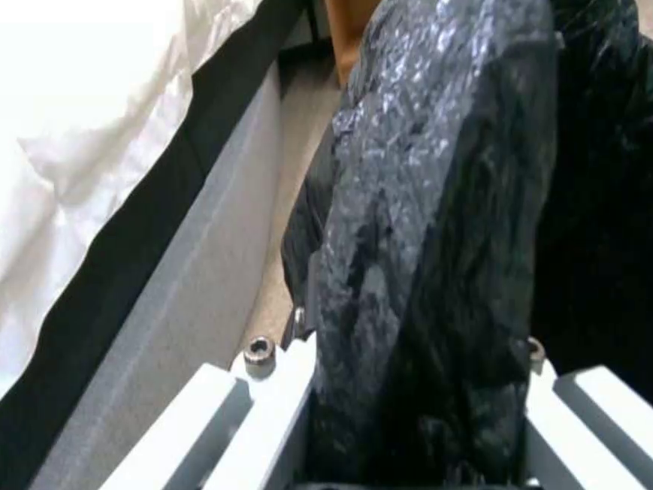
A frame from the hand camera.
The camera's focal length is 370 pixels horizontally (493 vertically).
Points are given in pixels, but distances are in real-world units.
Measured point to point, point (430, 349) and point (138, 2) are 40.3 centimetres apart.
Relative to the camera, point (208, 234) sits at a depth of 53.0 centimetres.
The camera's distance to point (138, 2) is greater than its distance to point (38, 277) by 7.4 centimetres.
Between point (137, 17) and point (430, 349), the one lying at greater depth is point (137, 17).
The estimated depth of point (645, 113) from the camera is 16.6 centimetres.
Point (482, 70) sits 5.7 centimetres from the camera.
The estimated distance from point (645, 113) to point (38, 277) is 39.4 centimetres.
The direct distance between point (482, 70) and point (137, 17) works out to 39.3 centimetres.
